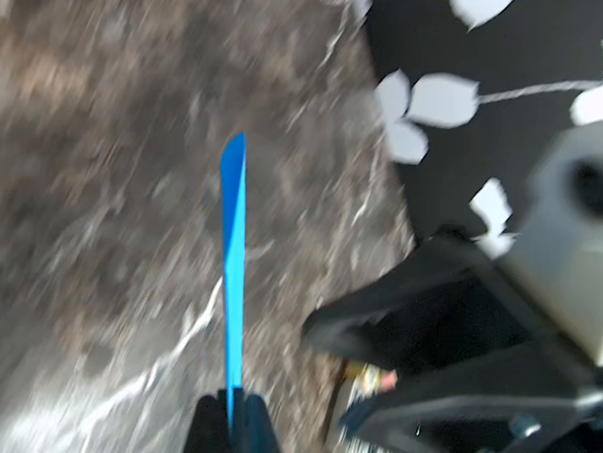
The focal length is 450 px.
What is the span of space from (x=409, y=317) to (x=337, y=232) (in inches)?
9.50

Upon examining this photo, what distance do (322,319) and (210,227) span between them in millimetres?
115

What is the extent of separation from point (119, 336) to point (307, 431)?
20.2cm

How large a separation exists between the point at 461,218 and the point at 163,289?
0.642 m

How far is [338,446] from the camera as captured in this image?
376 mm

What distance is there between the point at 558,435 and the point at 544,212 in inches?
2.67

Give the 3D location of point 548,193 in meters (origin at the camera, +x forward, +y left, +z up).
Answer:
(0.176, -0.087, 0.013)

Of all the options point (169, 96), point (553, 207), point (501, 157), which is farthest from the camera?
point (501, 157)

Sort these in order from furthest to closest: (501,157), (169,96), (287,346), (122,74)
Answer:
1. (501,157)
2. (287,346)
3. (169,96)
4. (122,74)

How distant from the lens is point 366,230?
0.513 m

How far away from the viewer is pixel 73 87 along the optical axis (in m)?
0.173

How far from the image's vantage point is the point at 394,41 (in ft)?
2.130

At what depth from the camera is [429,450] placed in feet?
0.552

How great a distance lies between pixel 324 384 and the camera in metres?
0.389

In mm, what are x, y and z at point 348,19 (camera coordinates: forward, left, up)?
(513, -53, 227)

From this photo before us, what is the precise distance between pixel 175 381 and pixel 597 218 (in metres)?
0.184

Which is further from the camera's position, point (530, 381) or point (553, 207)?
point (553, 207)

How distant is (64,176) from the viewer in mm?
169

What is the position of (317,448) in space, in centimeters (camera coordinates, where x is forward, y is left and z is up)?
(36.8, -0.8, -15.1)

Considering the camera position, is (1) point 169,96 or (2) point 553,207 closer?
(2) point 553,207

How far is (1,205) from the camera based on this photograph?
0.146m

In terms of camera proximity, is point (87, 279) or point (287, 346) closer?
point (87, 279)

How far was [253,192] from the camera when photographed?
30.2 cm
